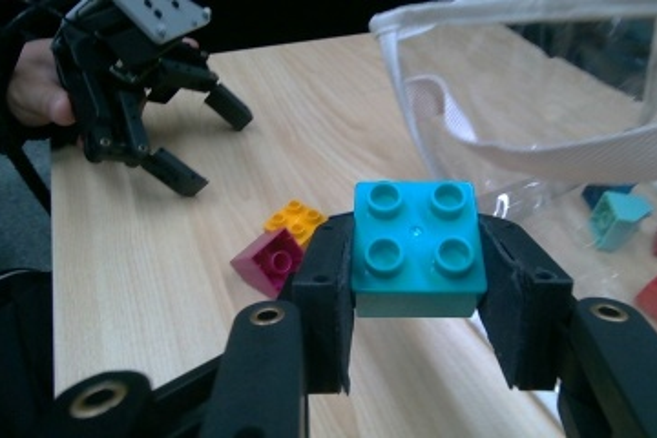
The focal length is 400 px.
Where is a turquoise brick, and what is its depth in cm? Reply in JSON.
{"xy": [415, 249], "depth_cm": 9.8}
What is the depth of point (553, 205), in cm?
32.8
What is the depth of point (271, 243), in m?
0.24
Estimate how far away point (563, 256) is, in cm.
28.9
